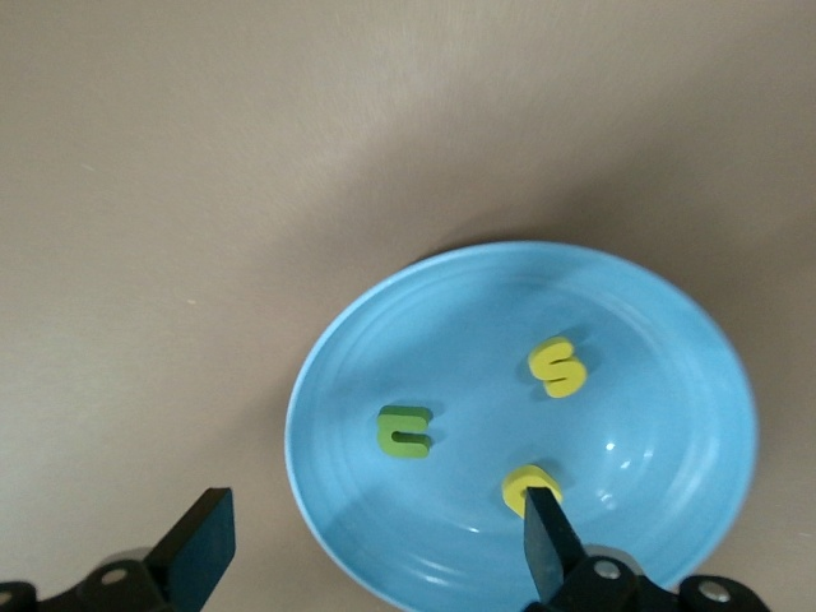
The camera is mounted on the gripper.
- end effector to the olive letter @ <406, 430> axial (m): 0.068
